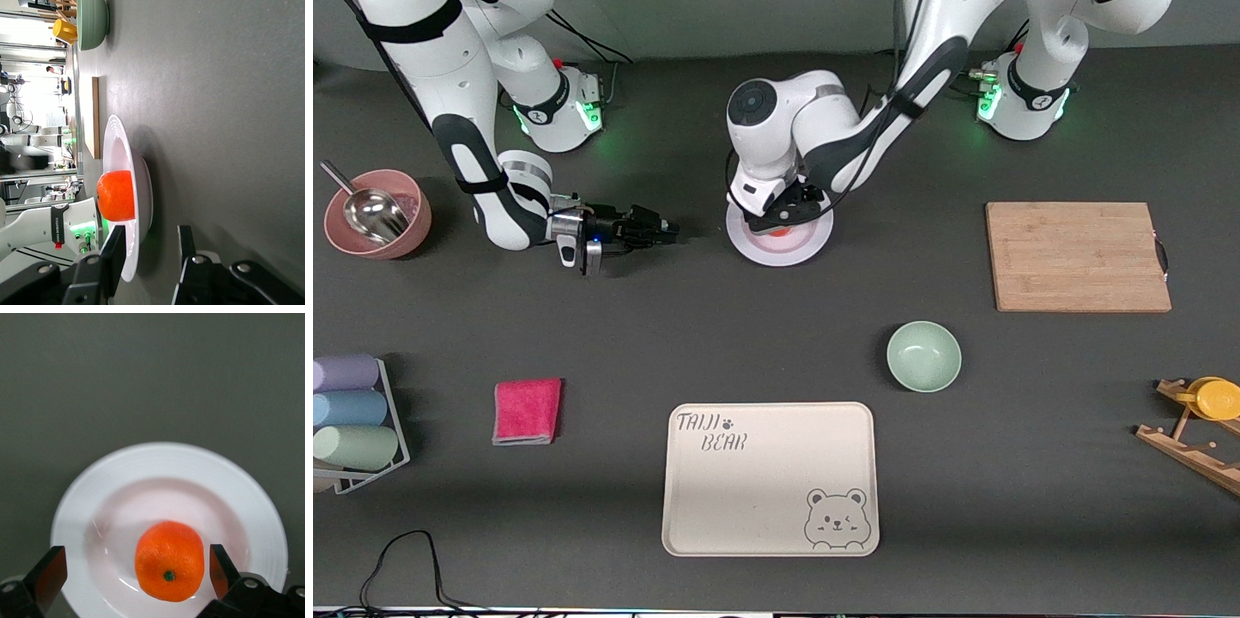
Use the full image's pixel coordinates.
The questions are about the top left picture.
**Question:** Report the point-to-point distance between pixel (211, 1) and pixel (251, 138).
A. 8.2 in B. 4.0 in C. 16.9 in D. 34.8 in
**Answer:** B

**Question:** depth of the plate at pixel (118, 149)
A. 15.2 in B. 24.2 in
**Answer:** A

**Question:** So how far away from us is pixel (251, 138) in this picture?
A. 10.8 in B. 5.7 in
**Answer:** B

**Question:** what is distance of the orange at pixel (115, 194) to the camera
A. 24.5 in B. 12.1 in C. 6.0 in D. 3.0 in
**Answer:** B

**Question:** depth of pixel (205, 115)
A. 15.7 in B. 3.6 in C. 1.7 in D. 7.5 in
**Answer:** D

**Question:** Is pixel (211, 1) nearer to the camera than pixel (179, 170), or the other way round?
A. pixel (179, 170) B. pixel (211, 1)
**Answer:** B

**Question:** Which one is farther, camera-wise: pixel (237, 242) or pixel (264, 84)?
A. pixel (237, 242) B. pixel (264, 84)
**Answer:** A

